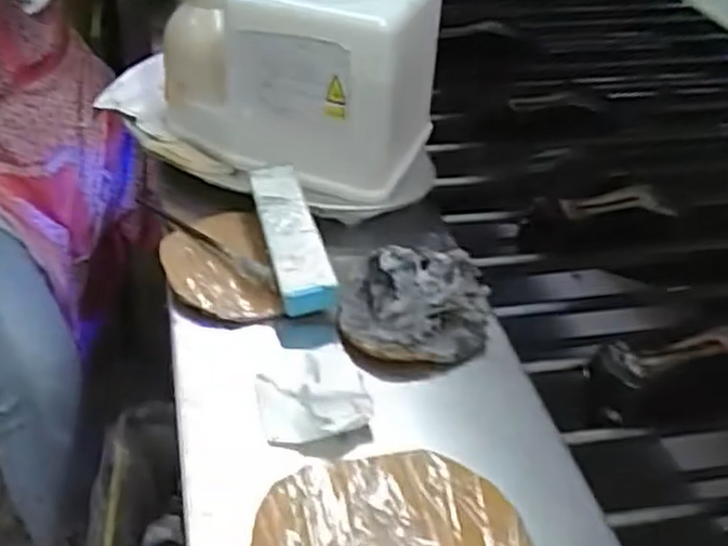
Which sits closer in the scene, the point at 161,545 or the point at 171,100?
the point at 171,100

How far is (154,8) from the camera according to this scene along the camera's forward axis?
3.705ft

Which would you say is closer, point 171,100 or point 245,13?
point 245,13

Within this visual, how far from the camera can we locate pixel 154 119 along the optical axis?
2.392 ft

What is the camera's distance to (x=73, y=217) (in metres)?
1.045

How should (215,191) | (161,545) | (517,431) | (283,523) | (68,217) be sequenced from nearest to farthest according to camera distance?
(283,523) → (517,431) → (215,191) → (161,545) → (68,217)

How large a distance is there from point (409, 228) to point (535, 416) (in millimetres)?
226

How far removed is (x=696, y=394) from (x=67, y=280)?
30.17 inches

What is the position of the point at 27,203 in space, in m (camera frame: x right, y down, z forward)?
(-0.448, -0.092, 0.977)

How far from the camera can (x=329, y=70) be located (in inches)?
23.51

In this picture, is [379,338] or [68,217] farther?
[68,217]

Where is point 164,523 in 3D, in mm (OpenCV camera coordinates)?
(-225, 282, 854)

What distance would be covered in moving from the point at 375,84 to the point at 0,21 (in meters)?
0.565

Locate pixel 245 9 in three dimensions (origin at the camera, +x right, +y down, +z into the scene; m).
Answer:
(-0.095, -0.211, 0.595)

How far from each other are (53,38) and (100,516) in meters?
0.625

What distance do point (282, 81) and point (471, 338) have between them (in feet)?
0.848

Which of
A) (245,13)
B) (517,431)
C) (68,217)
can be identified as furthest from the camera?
(68,217)

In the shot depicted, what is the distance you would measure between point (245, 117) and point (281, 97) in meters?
0.047

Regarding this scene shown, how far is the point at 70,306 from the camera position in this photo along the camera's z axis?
0.986 metres

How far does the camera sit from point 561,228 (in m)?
0.719

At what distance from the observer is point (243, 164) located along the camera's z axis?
2.256 feet

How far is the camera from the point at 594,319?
2.778ft

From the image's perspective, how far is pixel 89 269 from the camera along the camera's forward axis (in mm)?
1186
